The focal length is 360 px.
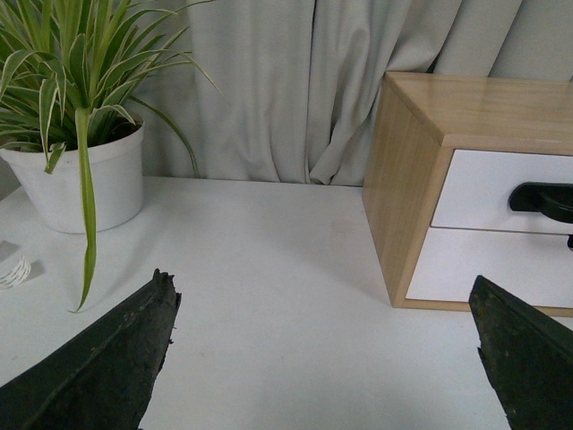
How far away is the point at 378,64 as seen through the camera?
0.510 meters

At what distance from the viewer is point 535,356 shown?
7.6 cm

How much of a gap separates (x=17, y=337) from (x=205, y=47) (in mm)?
437

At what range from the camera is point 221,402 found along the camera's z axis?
12.51 inches

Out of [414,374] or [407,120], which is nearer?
[414,374]

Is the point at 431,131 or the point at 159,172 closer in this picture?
the point at 431,131

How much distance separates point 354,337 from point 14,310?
0.372 meters

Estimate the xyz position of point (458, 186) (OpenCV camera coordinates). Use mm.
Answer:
(159, -31, 328)

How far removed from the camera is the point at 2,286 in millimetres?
416

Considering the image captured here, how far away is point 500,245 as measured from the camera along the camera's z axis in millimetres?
366

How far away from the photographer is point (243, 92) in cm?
57.6

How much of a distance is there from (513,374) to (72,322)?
416 millimetres

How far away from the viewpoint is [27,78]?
0.373 metres

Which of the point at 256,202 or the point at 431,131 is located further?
the point at 256,202

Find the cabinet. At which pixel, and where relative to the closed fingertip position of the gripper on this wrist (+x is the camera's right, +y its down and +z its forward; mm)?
(403, 179), offset (123, -65, 305)

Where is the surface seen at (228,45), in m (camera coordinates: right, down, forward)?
(-0.086, -0.261, 0.531)

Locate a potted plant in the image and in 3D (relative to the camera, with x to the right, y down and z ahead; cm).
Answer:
[81, 184], at (-21.5, -3.8, 37.3)

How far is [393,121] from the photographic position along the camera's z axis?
465 mm

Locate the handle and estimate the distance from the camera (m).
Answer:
(543, 200), 0.315 m

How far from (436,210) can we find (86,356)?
0.334 m
